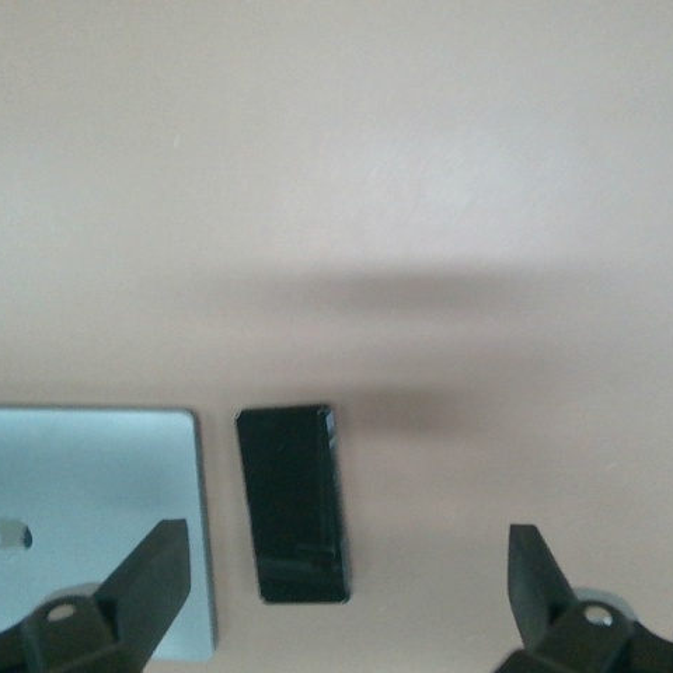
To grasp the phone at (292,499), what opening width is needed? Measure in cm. It measures about 7.2 centimeters.
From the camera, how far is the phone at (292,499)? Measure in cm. 40.8 centimeters.
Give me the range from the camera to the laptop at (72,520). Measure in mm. Estimated at 424 millimeters.
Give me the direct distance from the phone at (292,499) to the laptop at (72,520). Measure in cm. Looks like 17.9 centimeters.
